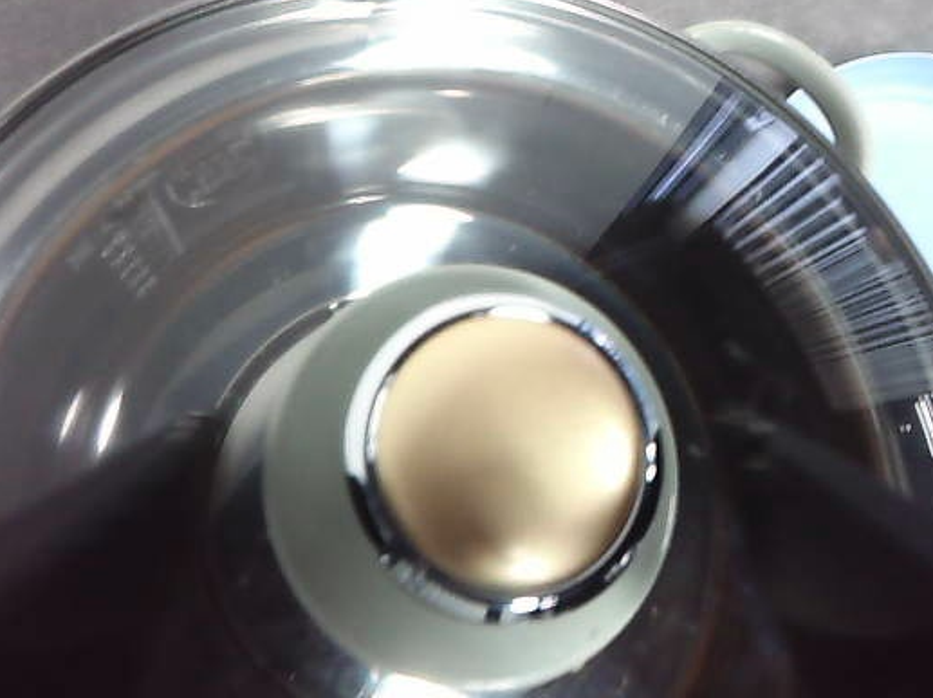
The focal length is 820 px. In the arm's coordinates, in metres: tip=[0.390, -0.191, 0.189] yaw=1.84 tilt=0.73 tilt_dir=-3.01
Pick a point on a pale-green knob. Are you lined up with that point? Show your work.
Pale-green knob: pixel (500, 462)
Spot straight below the gripper: (467, 431)
Gap right in the image ≈ 0.000 m
Gap up in the image ≈ -0.009 m
Image right, in the arm's axes = (cos(yaw), sin(yaw)) = (cos(1.84), sin(1.84)) = (-0.266, 0.964)
Image up, in the arm's axes = (-sin(yaw), cos(yaw)) = (-0.964, -0.266)
Move = gap right · image right + gap up · image up = 0.000 · (-0.266, 0.964) + (-0.009) · (-0.964, -0.266) = (0.009, 0.002) m
Goal = tip + move = (0.390, -0.191) + (0.009, 0.002) = (0.399, -0.189) m
Length of the move = √(0.009² + 0.002²) = 0.009 m
Lined up (within 0.02 m)? 0.009 < 0.02, so yes
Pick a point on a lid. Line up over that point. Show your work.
Lid: pixel (293, 192)
Spot straight below the gripper: (467, 431)
Gap right in the image ≈ -0.036 m
Gap up in the image ≈ 0.064 m
Image right, in the arm's axes = (cos(yaw), sin(yaw)) = (cos(1.84), sin(1.84)) = (-0.266, 0.964)
Image up, in the arm's axes = (-sin(yaw), cos(yaw)) = (-0.964, -0.266)
Move = gap right · image right + gap up · image up = -0.036 · (-0.266, 0.964) + 0.064 · (-0.964, -0.266) = (-0.052, -0.052) m
Goal = tip + move = (0.390, -0.191) + (-0.052, -0.052) = (0.338, -0.243) m
Length of the move = √((-0.052)² + (-0.052)²) = 0.074 m
Lined up before the move (within 0.02 m)? 0.074 ≥ 0.02, so no
